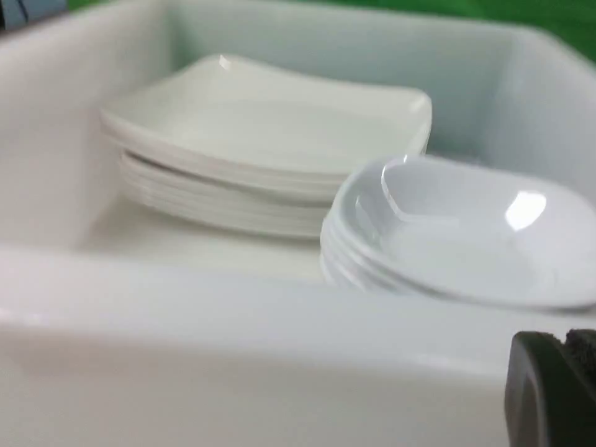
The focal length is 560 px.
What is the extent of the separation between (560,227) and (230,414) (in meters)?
0.204

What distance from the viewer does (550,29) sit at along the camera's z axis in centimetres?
62.4

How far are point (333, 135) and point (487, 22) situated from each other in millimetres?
250

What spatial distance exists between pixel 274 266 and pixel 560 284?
21.2cm

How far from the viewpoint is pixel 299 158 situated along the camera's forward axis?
1.380 ft

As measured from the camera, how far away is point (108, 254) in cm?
40.3

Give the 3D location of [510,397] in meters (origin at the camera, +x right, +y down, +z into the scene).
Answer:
(0.044, 0.036, 0.115)

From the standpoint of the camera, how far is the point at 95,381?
13.9 cm

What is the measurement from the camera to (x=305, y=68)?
0.600 m

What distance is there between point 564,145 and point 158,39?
382 mm

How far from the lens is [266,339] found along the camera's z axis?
5.13 inches

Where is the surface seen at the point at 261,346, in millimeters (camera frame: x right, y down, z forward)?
(-8, 28, 129)

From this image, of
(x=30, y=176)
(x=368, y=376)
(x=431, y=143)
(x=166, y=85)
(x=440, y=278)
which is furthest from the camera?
(x=431, y=143)

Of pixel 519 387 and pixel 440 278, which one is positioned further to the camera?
pixel 440 278

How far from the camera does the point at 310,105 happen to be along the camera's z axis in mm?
530

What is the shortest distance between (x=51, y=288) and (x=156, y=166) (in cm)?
27.1

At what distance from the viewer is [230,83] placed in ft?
1.792

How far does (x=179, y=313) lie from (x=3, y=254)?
4.9 cm

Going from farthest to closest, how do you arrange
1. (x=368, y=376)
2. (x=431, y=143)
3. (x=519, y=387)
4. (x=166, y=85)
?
(x=431, y=143), (x=166, y=85), (x=368, y=376), (x=519, y=387)

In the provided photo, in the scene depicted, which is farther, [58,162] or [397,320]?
[58,162]

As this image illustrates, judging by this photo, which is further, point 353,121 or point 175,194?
point 353,121

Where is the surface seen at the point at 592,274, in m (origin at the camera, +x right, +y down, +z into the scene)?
(0.129, 0.022, 0.238)

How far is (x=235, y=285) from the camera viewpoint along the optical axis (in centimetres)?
14.4
